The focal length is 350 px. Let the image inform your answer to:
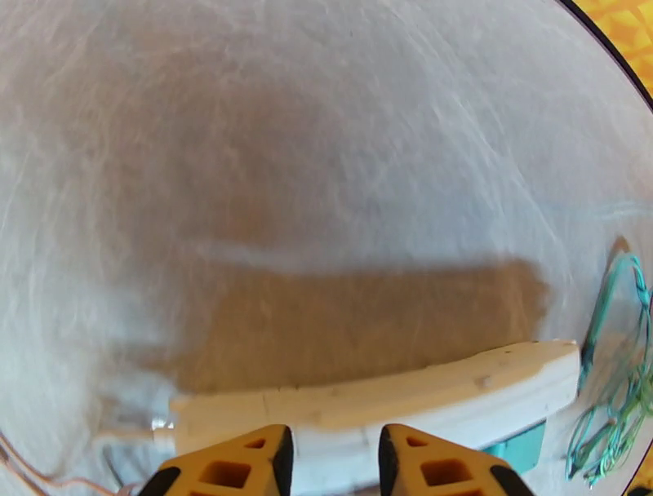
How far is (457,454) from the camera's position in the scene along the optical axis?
6.8 cm

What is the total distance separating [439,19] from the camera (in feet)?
0.474

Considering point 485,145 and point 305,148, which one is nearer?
point 305,148

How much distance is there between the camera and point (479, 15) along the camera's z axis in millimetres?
151

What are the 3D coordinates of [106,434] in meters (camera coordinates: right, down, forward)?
(-0.111, 0.086, 0.125)

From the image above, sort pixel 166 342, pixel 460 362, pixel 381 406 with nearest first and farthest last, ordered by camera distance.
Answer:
pixel 381 406 → pixel 166 342 → pixel 460 362

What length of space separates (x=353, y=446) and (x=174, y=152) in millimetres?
128

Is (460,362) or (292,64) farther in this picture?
(460,362)

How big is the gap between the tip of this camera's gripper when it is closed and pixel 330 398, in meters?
0.032

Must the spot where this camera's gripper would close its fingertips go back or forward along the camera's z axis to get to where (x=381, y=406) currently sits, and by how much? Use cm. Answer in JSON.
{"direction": "forward", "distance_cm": 1.8}

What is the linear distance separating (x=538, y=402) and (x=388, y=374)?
0.244ft

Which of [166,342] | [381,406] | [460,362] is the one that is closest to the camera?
[381,406]

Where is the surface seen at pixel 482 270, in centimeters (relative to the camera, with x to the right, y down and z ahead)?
(7.9, 0.5, 16.5)

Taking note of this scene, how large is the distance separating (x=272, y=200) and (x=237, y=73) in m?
0.058

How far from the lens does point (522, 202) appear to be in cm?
16.8

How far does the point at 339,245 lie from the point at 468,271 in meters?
0.069

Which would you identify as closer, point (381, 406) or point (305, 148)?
point (381, 406)

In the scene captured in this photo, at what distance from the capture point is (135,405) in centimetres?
12.9

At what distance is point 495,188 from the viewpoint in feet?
0.532

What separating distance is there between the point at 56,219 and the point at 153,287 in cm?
5.8

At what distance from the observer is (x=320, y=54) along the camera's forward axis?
133mm

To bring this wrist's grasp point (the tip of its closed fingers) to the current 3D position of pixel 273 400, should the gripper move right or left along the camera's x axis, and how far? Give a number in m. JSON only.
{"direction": "left", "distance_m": 0.024}

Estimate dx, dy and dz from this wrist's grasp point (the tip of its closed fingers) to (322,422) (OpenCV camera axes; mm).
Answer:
(-5, 4, 12)

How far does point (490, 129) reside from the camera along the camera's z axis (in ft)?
0.519

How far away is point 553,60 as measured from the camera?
0.169 metres

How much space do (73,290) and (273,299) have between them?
9.2 centimetres

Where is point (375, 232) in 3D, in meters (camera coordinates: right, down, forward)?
(0.020, -0.012, 0.148)
